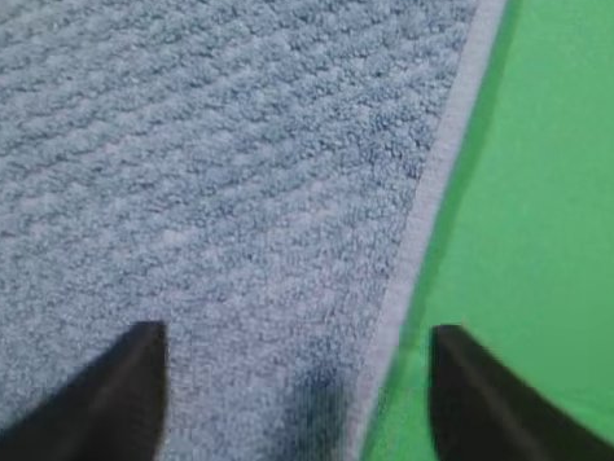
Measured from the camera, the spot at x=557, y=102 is 18.9 cm away.
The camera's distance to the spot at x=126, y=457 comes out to 9.4 cm.
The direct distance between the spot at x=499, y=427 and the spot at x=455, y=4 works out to 13.9 cm.
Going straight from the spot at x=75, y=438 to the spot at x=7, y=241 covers 12.7 cm.
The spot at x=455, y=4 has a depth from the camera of 18.8 cm.
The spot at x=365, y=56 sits 18.9 cm from the camera.
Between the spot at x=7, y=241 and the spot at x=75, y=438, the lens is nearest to the spot at x=75, y=438.
